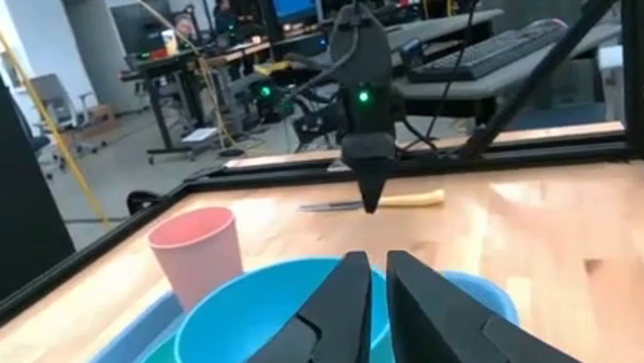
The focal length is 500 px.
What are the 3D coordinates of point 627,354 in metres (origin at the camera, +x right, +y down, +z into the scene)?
(0.212, 0.120, 0.342)

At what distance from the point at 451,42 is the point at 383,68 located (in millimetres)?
915

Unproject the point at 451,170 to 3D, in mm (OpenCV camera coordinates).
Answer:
(191, -16, 736)

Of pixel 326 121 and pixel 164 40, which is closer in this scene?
pixel 326 121

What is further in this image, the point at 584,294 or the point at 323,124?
the point at 323,124

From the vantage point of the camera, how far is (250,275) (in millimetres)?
387

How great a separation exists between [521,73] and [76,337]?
0.850 metres

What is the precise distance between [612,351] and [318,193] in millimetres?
504

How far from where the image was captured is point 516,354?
0.062 m

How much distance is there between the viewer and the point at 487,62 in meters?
1.004

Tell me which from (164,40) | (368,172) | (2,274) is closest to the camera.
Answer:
(368,172)

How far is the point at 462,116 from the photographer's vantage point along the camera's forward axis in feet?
3.121

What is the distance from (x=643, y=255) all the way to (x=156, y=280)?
0.535 metres

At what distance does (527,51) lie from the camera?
1.068m

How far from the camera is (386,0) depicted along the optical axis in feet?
1.752

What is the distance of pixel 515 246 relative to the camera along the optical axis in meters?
0.510

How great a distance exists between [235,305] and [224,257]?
83 millimetres

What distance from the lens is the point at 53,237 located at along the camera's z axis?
2.519 metres

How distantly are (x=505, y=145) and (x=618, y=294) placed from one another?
0.357 metres

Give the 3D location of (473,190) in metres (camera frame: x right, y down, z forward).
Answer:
(0.201, 0.012, 0.663)

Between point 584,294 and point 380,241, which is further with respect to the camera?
point 380,241

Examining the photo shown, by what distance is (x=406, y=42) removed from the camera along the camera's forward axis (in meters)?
1.199

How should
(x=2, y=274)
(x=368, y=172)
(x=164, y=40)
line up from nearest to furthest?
1. (x=368, y=172)
2. (x=2, y=274)
3. (x=164, y=40)
